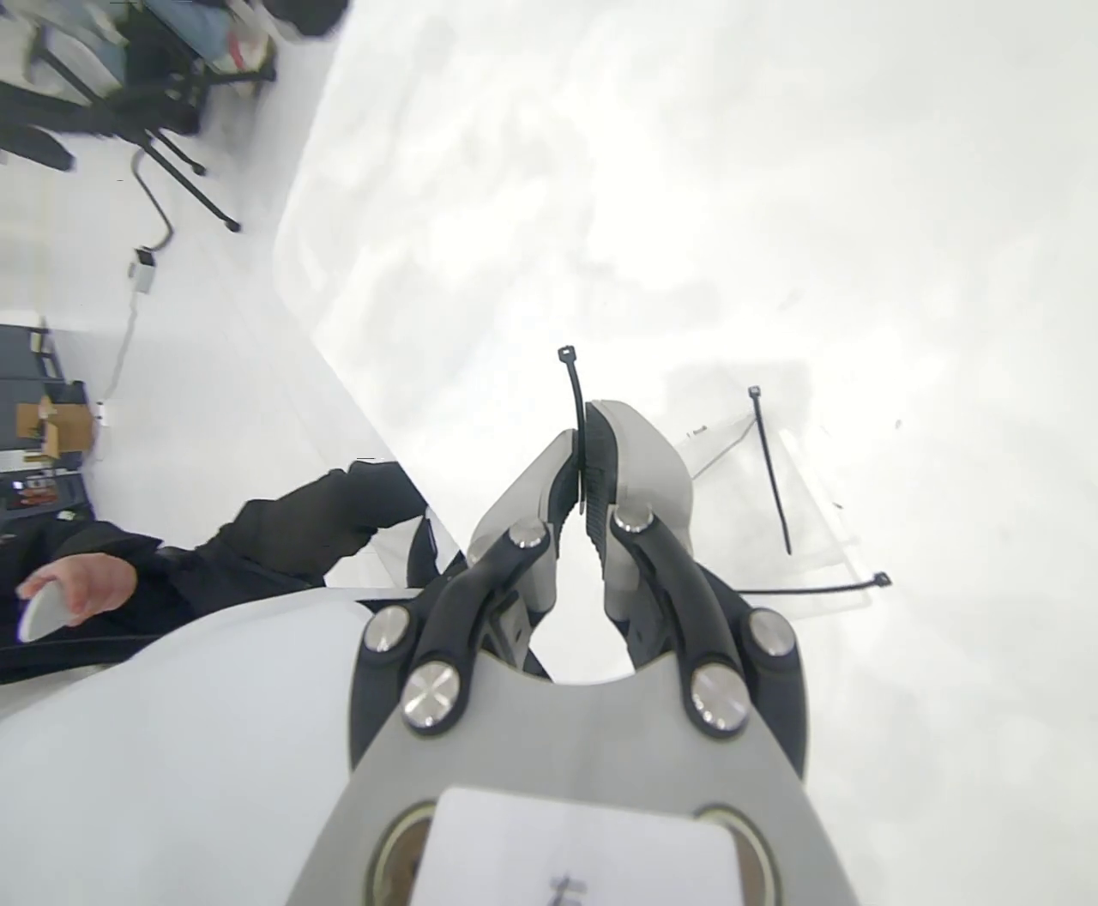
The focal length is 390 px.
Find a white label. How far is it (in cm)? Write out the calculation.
Pixel: (493, 848)
Endpoints: (426, 846), (733, 846)
Size in pixels = 733 − 426 = 307 px
Physical size ≈ 3.6 cm
Depth = focal length × physical size / size in pixels = 390 × 3.6 / 307 = 4.6 cm
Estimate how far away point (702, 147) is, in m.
0.21
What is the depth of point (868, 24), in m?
0.17
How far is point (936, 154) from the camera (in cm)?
16.4
